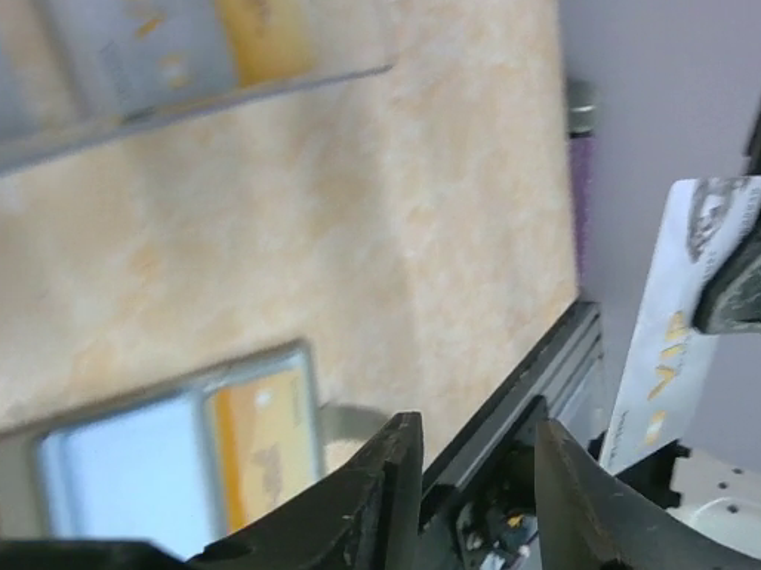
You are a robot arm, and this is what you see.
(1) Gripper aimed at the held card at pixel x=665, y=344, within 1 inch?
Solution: No.
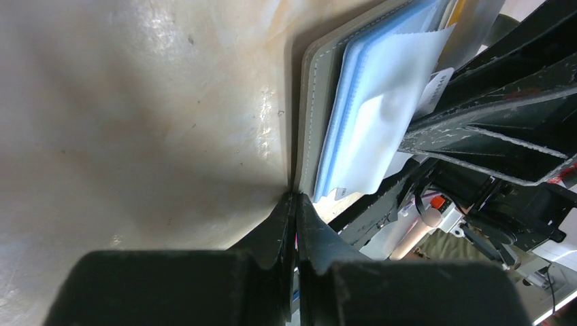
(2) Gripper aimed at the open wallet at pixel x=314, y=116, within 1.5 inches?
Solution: No.
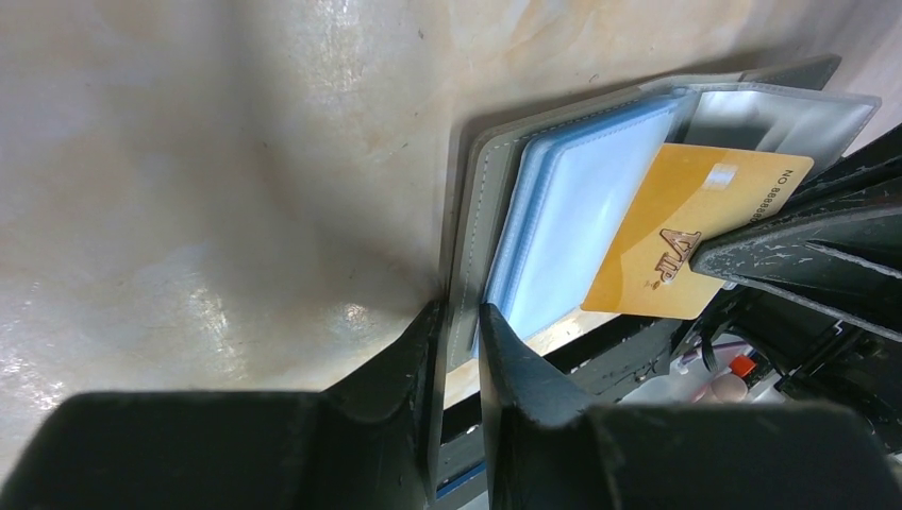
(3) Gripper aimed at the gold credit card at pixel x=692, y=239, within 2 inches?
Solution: No.
